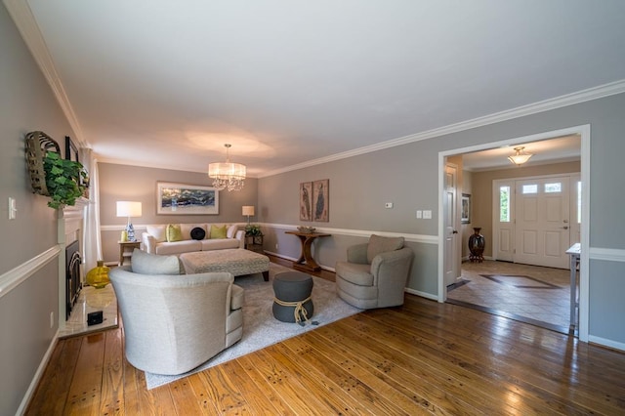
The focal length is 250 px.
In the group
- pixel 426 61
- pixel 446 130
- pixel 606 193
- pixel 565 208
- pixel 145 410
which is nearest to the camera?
pixel 145 410

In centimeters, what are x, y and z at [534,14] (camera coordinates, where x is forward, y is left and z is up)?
(155, -135, 118)

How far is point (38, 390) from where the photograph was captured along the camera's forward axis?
72.9 inches

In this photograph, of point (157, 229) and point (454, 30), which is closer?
point (454, 30)

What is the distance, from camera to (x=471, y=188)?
23.1ft

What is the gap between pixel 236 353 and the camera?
2.35m

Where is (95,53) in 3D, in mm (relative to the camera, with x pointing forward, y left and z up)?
(1923, 1645, 1172)

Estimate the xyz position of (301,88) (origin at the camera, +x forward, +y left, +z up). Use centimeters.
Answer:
(245, 11, 115)

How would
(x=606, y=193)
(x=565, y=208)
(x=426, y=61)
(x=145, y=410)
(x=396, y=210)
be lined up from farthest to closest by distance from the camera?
(x=565, y=208), (x=396, y=210), (x=606, y=193), (x=426, y=61), (x=145, y=410)

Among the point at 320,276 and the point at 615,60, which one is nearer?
the point at 615,60

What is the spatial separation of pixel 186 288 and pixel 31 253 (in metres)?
1.14

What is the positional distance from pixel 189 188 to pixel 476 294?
6.81 meters

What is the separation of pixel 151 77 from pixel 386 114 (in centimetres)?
250

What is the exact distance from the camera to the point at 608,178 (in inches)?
97.3

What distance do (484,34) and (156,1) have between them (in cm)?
207

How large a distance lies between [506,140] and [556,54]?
1.30 m

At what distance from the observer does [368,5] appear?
1.47m

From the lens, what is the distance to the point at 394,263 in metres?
3.37

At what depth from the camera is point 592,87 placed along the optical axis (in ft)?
8.07

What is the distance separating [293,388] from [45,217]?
2.60 meters

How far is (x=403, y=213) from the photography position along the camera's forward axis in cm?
414

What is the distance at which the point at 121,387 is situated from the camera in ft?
6.25

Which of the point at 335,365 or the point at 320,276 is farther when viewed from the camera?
the point at 320,276
